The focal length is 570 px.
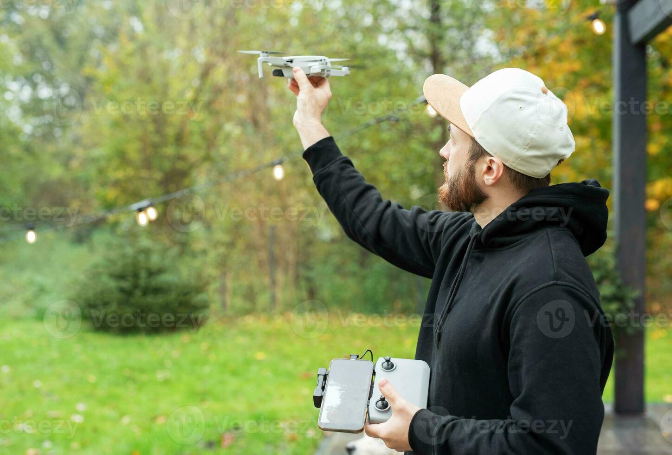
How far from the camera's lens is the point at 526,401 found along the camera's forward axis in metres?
1.00

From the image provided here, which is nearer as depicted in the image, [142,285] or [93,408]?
[93,408]

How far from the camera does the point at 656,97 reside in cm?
645

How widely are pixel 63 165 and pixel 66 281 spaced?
874cm

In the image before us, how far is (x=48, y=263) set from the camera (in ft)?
41.1

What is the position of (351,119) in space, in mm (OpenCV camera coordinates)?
(182, -1310, 6922)

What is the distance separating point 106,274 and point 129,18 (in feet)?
15.9

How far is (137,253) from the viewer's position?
6.57m

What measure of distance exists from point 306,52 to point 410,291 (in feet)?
11.5

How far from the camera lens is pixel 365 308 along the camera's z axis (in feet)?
27.3

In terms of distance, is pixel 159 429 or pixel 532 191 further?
pixel 159 429

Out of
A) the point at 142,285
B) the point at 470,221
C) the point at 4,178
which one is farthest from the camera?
the point at 4,178

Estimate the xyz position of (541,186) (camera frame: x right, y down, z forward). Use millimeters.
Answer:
(455, -91, 1265)

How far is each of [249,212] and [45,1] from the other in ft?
30.9

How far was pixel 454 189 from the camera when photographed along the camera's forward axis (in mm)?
1286

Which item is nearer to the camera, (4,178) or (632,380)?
(632,380)

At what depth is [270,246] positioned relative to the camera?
26.3ft

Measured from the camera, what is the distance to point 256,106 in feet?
29.5

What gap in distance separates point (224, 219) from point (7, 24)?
9481 mm

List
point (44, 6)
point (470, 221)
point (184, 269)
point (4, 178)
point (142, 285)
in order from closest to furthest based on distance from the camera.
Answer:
point (470, 221), point (142, 285), point (184, 269), point (4, 178), point (44, 6)

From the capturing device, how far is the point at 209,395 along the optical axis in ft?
14.8

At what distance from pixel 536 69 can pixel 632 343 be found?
367 centimetres

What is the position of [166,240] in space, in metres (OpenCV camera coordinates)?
(-2.50, 0.19, 8.42)
